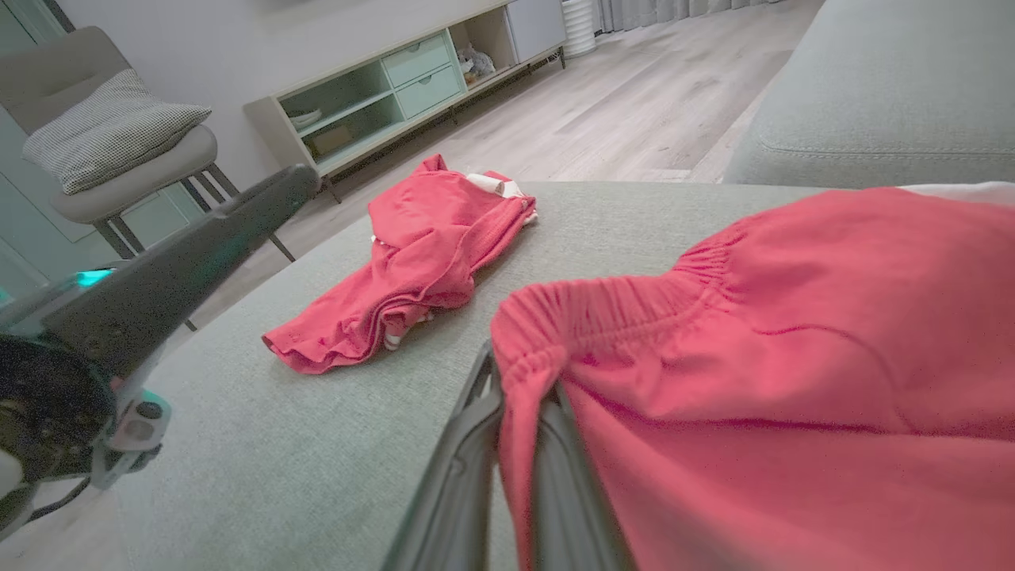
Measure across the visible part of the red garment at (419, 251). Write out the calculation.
True size ≈ 18.5 cm
Opposite edges: (322, 372), (473, 185)
Apparent size = √((473 − 322)² + (372 − 185)²) = 240 px
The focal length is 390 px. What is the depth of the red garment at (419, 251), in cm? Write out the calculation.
Distance from the camera = focal length × true size ÷ apparent size = 390 × 18.5 ÷ 240 = 30.1 cm
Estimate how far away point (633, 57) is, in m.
2.356
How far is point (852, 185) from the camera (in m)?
0.380
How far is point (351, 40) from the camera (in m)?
1.978
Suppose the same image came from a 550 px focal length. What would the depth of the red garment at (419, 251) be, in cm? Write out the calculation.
Distance from the camera = focal length × true size ÷ apparent size = 550 × 18.5 ÷ 240 = 42.4 cm
